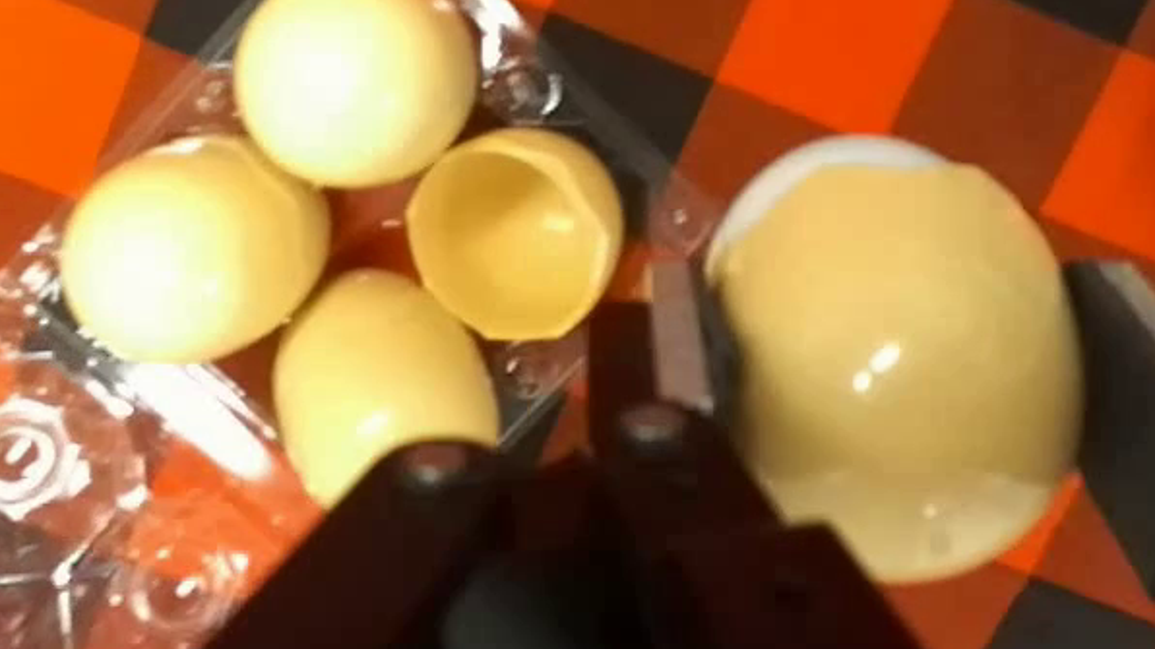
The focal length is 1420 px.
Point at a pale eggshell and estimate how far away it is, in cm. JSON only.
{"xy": [382, 380], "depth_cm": 27.2}
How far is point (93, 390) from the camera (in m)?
0.333
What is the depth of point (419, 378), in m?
0.274
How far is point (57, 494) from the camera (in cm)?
33.8
